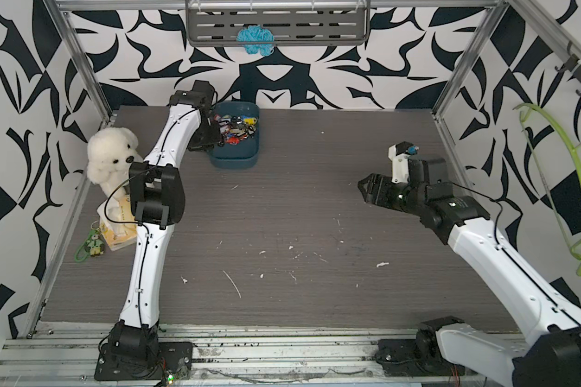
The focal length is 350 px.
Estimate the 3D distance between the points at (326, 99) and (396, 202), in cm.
59.8
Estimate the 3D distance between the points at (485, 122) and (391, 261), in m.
0.509
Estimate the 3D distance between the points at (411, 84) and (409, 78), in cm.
2.7
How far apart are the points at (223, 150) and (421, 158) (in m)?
0.631
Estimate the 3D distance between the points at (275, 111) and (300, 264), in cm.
54.8
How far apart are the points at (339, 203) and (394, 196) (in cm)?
29.5
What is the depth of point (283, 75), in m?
1.164
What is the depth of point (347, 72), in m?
1.160
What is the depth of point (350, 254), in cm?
91.0
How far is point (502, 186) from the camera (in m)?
0.966
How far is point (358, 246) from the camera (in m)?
0.922
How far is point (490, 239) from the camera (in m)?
0.522
